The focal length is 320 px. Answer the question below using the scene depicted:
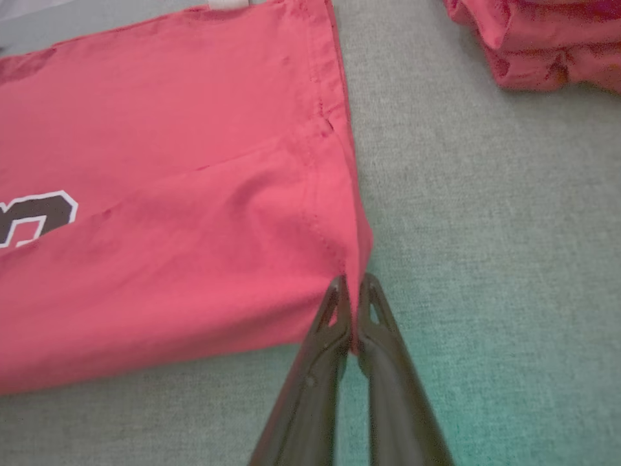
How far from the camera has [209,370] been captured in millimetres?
129

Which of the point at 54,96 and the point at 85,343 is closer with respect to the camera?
the point at 85,343

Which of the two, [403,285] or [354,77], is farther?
[354,77]

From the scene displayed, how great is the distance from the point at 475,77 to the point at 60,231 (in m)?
0.22

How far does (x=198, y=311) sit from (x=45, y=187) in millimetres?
124

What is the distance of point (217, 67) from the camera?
19.8 centimetres

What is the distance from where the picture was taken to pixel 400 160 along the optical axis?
15.3 cm

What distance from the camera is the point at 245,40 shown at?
0.672 ft

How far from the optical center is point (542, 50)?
0.14 metres

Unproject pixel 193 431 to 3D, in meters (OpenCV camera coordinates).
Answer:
(-0.045, 0.076, 0.122)

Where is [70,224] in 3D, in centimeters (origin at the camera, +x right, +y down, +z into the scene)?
(-11.1, -0.4, 16.0)

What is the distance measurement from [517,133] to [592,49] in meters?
0.05

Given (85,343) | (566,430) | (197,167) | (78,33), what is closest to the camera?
(566,430)

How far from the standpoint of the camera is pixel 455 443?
103 mm

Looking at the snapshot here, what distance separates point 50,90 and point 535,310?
0.29m

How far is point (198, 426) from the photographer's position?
0.12 m

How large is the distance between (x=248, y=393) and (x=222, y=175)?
9.2cm

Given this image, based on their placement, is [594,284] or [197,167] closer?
[594,284]

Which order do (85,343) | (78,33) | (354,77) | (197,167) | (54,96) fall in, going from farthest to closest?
(78,33) > (54,96) > (354,77) > (197,167) > (85,343)

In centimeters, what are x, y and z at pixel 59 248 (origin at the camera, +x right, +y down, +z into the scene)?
(-11.2, 0.7, 15.3)

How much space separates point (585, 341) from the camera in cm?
10.7

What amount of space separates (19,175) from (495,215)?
9.66 inches

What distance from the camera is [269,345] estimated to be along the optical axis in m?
0.12
